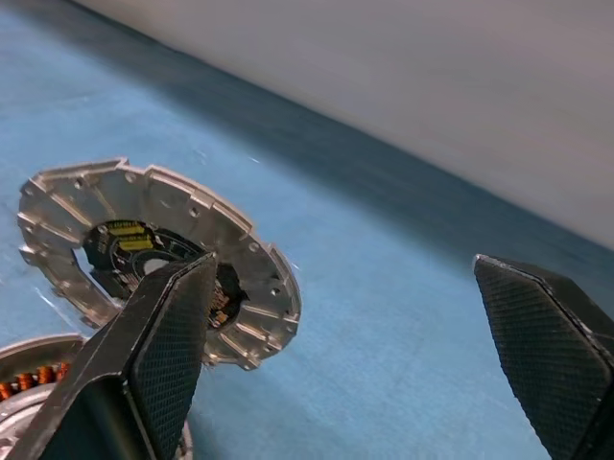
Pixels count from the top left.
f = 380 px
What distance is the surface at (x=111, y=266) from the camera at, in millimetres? Somewhere near 135 millimetres.
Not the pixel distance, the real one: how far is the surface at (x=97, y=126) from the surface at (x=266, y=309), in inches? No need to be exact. Around 12 inches.
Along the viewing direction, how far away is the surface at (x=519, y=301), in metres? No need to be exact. About 0.08 metres from the camera.
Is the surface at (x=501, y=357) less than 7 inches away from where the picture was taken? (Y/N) Y
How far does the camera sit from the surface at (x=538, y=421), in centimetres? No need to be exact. About 8 centimetres.
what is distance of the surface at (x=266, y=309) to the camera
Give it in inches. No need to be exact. 5 inches or so.
